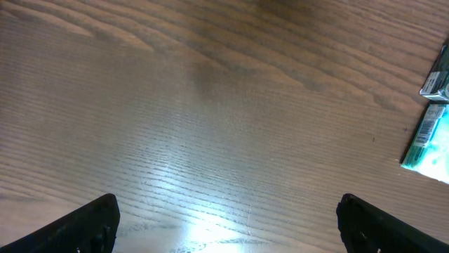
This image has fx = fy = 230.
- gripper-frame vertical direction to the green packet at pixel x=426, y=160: Down.
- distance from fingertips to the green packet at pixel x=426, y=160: 25.0 cm.
